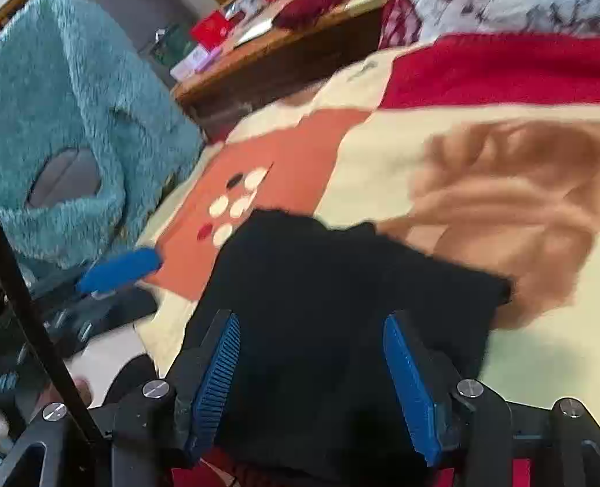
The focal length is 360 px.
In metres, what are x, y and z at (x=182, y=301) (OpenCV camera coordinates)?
(-0.133, 0.067, 0.387)

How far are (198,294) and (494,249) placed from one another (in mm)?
292

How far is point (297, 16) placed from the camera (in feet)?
2.582

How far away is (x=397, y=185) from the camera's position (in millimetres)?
273

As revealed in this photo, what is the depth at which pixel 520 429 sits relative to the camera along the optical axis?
0.063m

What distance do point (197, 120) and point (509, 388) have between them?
1.573 meters

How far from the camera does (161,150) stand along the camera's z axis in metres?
0.534

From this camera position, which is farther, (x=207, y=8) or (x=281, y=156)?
(x=207, y=8)

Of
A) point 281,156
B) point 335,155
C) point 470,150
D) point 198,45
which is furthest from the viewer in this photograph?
point 198,45

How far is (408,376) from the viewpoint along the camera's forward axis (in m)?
0.091

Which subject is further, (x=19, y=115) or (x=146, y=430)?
(x=19, y=115)

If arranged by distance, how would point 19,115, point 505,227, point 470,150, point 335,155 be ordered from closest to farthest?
point 505,227 → point 470,150 → point 335,155 → point 19,115

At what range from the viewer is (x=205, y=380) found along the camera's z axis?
8.3 centimetres

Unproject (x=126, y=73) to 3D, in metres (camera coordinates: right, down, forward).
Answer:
(-0.294, -0.283, 0.499)

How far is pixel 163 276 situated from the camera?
448 mm

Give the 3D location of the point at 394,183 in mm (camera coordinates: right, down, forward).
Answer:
(76, -48, 275)

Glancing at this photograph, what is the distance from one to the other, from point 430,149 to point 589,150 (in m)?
0.125

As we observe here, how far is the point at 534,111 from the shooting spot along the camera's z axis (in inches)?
8.71

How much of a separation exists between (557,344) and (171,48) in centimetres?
182.1

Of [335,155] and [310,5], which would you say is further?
[310,5]

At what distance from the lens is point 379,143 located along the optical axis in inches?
11.59

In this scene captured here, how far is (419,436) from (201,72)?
1.518 meters

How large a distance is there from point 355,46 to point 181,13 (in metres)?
2.601
